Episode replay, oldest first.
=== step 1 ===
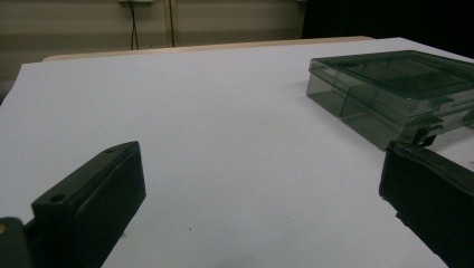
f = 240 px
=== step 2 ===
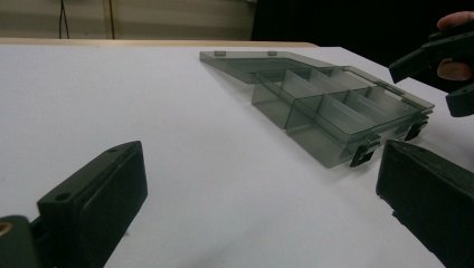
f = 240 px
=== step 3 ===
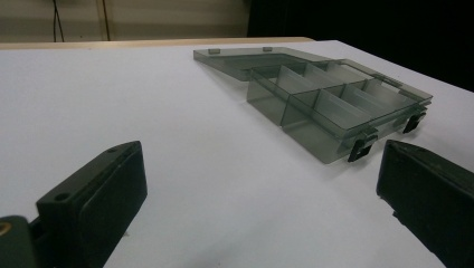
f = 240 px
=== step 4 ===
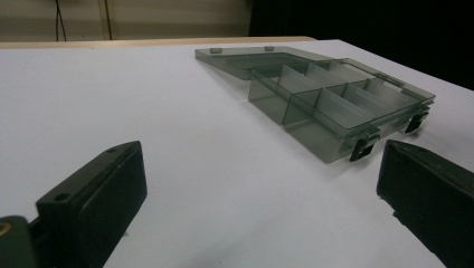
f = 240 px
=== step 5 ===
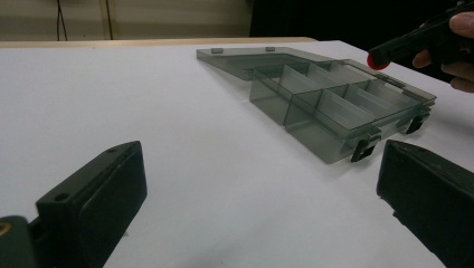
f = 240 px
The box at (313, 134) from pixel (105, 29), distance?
144.4 cm

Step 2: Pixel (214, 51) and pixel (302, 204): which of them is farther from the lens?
pixel (214, 51)

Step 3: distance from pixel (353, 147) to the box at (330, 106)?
5.1 cm

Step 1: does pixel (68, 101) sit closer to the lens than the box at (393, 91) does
no

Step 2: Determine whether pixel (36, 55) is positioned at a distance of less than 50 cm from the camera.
yes

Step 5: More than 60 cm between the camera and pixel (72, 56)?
no

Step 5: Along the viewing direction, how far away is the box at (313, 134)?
22.6 cm

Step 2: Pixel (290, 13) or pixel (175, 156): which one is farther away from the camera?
pixel (290, 13)

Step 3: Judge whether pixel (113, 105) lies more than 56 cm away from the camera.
no

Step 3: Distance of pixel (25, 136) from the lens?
18.9 cm

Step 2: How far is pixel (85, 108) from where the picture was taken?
22.6 cm

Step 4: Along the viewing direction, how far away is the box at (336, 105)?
24.8 cm

